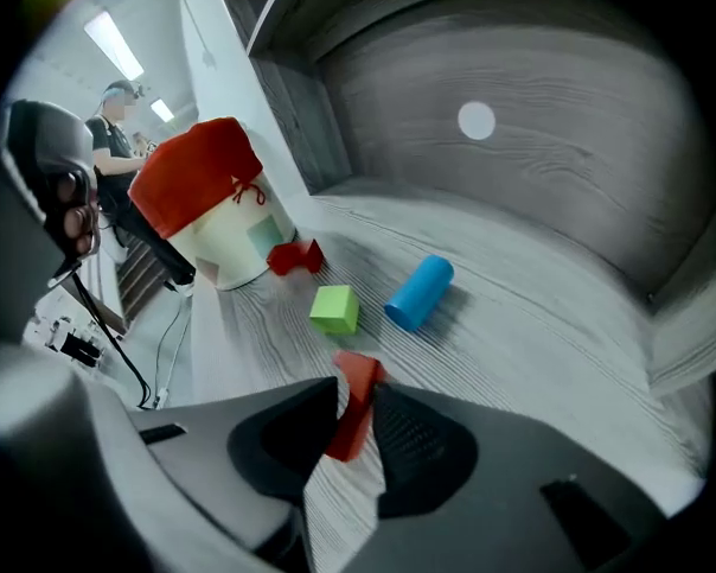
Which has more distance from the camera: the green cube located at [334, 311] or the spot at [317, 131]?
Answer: The spot at [317, 131]
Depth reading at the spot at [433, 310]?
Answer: 14.4 centimeters
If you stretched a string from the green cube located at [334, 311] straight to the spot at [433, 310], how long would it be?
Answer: 8.2 centimeters
